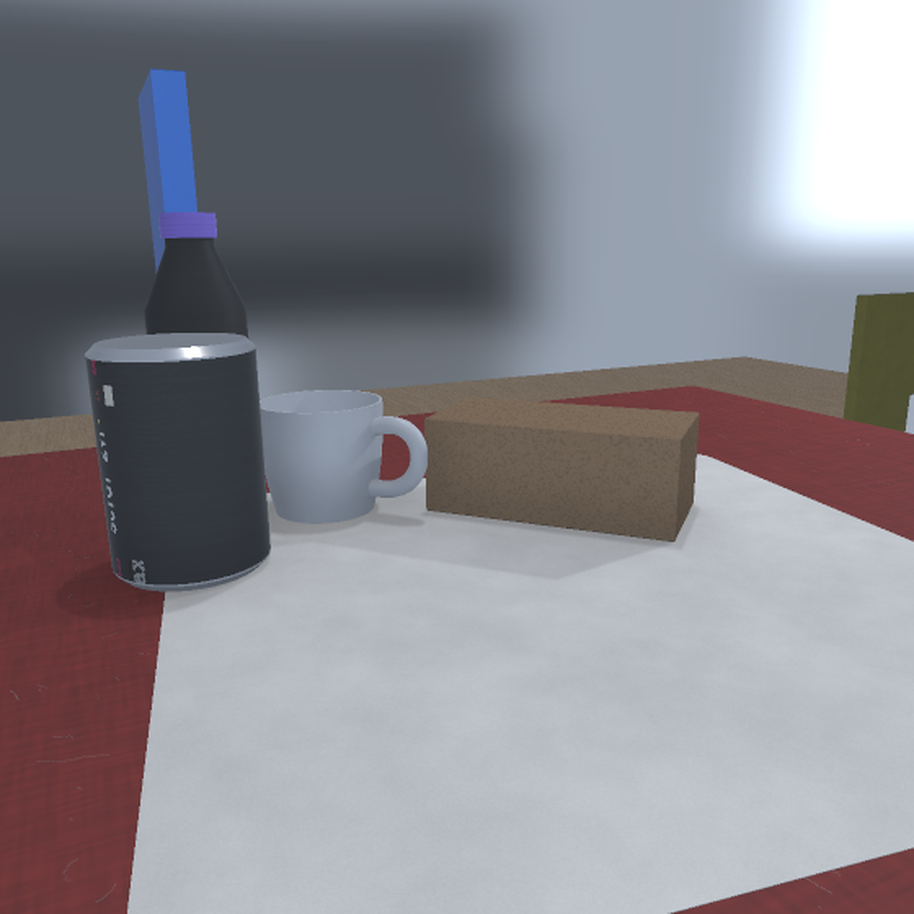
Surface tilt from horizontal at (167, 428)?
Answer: 90°
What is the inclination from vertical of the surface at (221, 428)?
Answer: 0°
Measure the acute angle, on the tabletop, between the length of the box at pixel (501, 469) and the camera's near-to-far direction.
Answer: 66°
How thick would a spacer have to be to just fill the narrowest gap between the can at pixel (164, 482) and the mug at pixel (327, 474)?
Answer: 2.8 centimeters
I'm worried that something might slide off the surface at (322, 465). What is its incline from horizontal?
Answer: 85°
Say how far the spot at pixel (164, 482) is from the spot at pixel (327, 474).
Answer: 10.8 centimeters
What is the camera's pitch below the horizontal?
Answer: 15°
